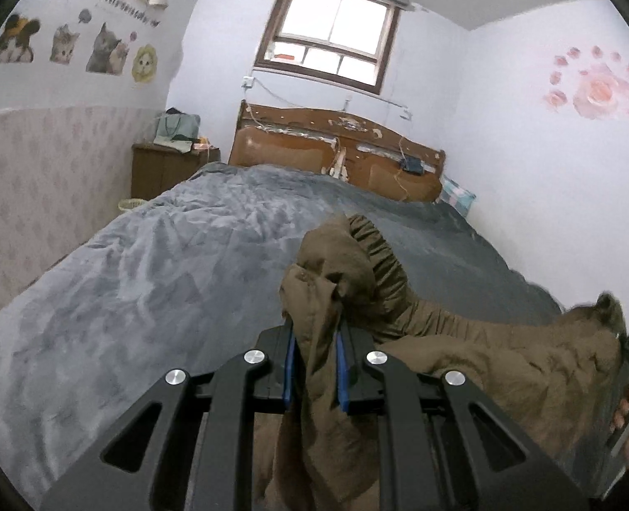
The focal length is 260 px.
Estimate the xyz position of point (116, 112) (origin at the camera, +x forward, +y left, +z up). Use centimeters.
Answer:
(109.1, 129.4, 92.0)

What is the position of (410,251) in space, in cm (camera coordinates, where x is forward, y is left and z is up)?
(106.4, -41.7, 1.6)

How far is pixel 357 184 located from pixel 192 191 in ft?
4.50

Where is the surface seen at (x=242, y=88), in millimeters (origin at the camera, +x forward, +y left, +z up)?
(1783, 611, 1423)

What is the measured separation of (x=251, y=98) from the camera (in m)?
1.83

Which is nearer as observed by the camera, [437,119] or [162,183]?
[162,183]

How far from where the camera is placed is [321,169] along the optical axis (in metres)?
1.96

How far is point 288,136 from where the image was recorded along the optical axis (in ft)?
6.39

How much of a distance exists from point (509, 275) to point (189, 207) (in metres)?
1.54

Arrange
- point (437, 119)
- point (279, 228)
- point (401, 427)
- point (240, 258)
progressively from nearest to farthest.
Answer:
point (401, 427) < point (240, 258) < point (279, 228) < point (437, 119)

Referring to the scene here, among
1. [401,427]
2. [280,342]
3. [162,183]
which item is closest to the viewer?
[401,427]

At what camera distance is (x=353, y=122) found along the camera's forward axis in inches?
77.64

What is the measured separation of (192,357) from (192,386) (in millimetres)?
323

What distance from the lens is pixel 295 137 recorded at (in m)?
1.95

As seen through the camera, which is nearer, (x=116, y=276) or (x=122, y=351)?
(x=122, y=351)

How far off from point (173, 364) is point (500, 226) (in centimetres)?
183.2

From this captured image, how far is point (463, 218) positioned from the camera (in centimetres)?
174.4

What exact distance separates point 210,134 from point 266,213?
1.44m

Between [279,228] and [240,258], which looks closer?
[240,258]

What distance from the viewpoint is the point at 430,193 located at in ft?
6.84

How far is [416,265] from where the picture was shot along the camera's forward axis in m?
0.94

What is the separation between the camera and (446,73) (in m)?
1.76

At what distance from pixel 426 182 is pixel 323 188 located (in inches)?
42.82
